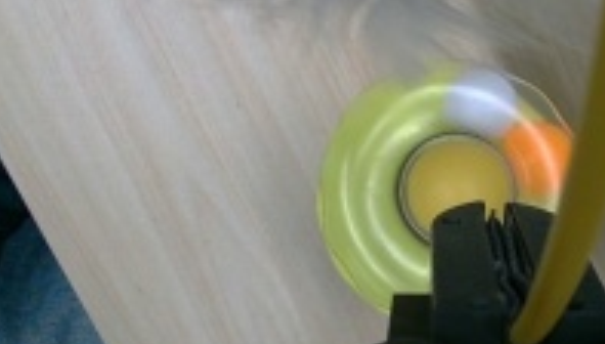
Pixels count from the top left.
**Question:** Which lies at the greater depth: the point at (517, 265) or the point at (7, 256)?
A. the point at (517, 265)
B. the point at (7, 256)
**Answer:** B

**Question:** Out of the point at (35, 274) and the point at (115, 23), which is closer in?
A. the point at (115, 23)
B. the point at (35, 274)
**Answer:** A

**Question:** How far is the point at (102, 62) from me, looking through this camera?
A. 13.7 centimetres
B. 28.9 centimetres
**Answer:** B

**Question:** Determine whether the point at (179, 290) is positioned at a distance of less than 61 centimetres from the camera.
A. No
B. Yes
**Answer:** B

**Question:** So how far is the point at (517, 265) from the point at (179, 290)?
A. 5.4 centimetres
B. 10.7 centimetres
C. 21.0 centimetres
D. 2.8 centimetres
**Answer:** C

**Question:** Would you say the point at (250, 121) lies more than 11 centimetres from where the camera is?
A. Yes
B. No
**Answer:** A

